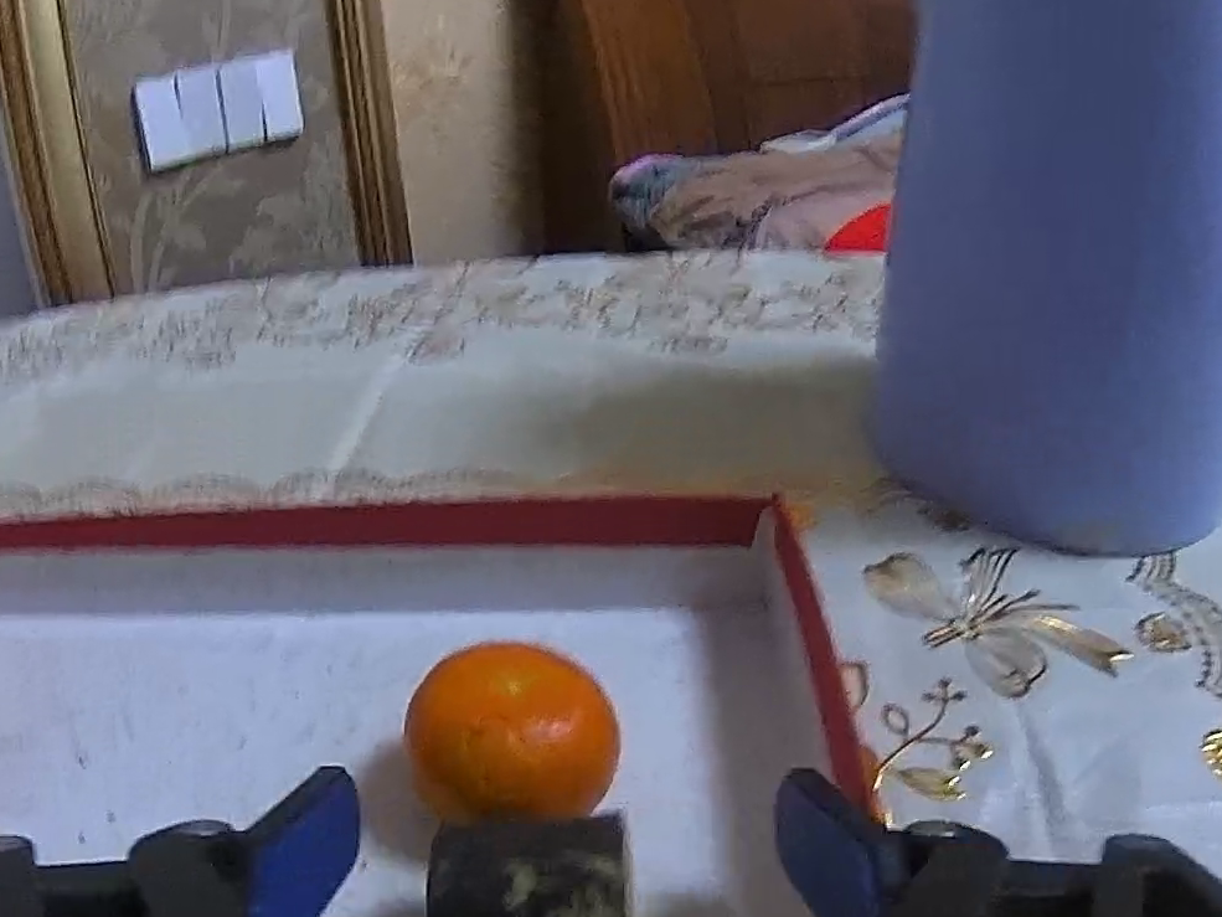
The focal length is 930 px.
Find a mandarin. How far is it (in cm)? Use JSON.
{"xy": [514, 732], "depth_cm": 17.6}
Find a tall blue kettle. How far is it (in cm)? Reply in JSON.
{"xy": [1086, 300], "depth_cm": 23.6}
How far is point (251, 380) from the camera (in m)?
0.416
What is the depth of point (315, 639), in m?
0.248
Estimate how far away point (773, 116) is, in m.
1.194
